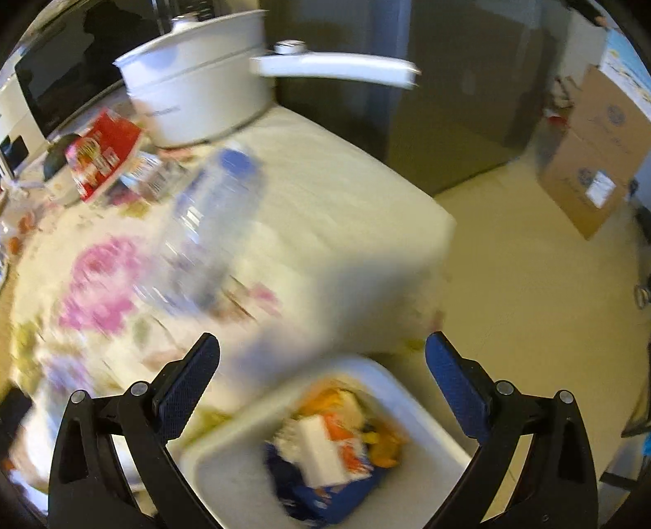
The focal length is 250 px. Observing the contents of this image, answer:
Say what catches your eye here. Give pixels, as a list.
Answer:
- cardboard box [592,149]
- white trash bin [403,395]

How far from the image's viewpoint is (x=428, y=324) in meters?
0.293

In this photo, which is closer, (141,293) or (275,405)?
(275,405)

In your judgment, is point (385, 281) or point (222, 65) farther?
point (222, 65)

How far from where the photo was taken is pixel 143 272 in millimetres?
198

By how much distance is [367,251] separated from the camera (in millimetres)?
204

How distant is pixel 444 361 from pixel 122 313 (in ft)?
0.824

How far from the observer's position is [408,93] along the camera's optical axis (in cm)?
30.0

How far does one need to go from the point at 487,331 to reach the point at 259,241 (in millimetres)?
509

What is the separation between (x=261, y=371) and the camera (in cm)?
15.7

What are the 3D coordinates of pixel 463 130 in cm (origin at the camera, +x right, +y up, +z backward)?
(30.2, 29.4, -44.0)

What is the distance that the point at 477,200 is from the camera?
2.116ft

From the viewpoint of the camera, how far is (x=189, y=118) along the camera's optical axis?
25.5 centimetres

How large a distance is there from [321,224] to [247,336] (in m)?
0.111

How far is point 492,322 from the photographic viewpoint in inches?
18.51

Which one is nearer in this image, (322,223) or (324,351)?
(324,351)

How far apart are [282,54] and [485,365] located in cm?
64.5

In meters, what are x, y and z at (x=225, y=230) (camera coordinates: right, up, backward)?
(-0.091, 0.031, -0.219)
